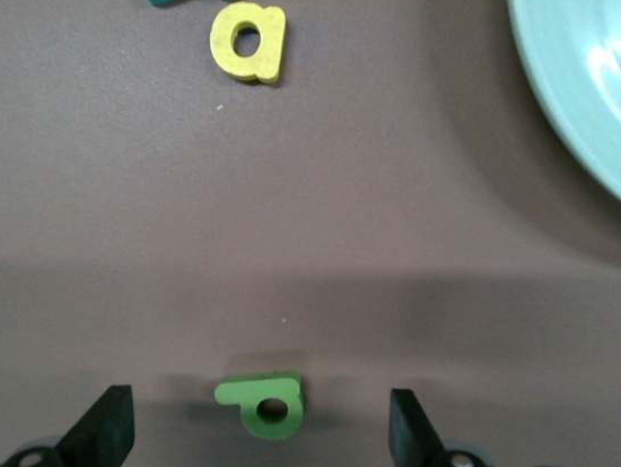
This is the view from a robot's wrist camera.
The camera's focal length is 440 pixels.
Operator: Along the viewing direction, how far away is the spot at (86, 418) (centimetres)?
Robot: 12.2
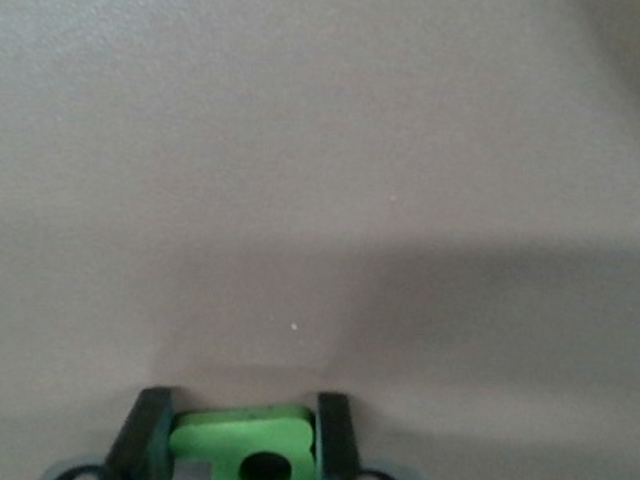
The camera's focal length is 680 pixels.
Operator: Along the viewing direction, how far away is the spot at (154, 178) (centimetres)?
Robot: 15.1
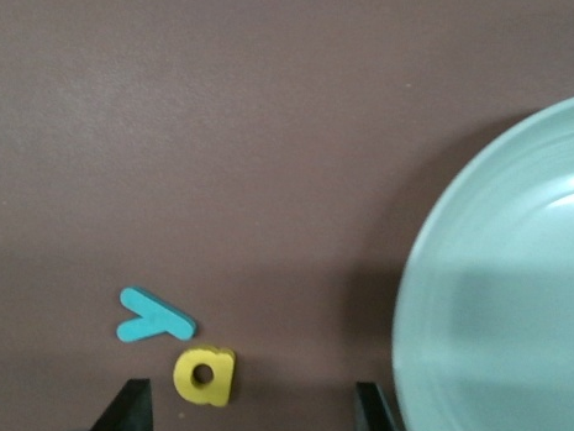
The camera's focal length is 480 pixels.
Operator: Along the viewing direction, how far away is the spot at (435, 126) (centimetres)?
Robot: 20.6
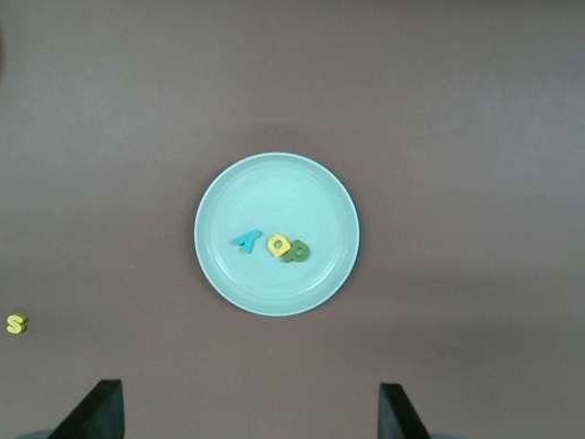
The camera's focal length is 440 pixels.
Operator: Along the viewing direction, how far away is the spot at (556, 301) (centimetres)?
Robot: 56.1
